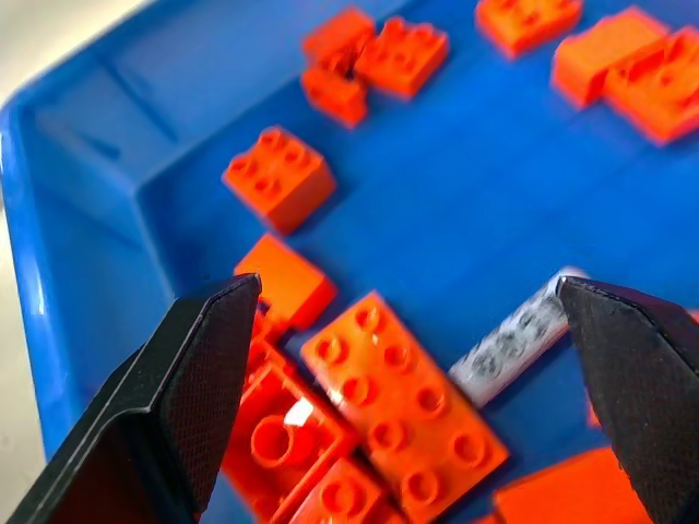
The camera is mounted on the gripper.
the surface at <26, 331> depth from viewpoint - 113 millimeters.
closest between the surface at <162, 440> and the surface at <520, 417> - The surface at <162, 440>.
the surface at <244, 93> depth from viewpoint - 206 millimeters.
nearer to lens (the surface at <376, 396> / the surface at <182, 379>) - The surface at <182, 379>.
